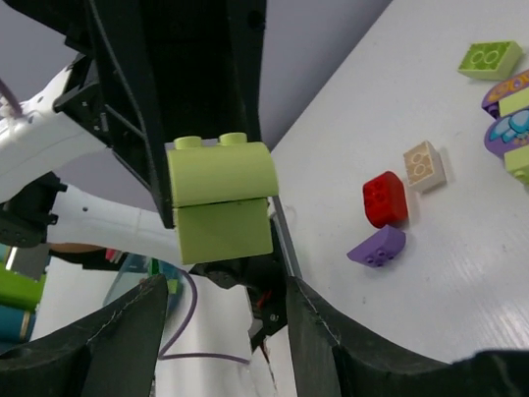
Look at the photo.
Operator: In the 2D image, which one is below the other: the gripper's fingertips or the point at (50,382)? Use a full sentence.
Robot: In the 2D image, the point at (50,382) is below the gripper's fingertips.
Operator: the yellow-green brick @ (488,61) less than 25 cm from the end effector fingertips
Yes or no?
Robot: no
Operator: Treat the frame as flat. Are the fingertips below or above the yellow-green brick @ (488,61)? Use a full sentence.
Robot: In the frame, the fingertips are below the yellow-green brick @ (488,61).
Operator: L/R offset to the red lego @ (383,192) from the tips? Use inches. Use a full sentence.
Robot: The arm's lateral step to align the jaws with the red lego @ (383,192) is 6.5 in right.
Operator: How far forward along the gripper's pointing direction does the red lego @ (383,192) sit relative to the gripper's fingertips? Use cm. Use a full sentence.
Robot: The gripper's remaining advance to be level with the red lego @ (383,192) is 23.6 cm.
